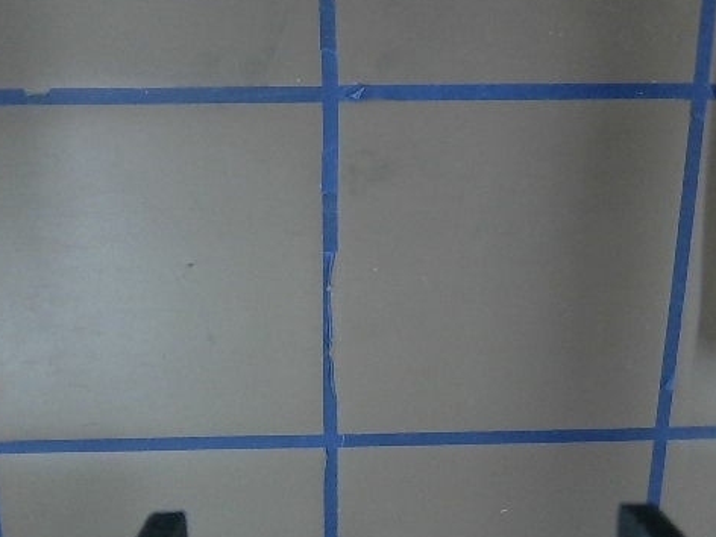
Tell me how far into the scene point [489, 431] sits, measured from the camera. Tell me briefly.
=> The camera is 50.0cm from point [489, 431].
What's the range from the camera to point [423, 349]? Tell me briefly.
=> Depth: 48.2cm.
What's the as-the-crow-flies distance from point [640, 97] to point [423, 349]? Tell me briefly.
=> 21.5cm or so.
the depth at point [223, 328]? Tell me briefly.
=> Approximately 47.3cm.
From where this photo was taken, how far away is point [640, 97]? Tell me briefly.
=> It's roughly 44.6cm from the lens.
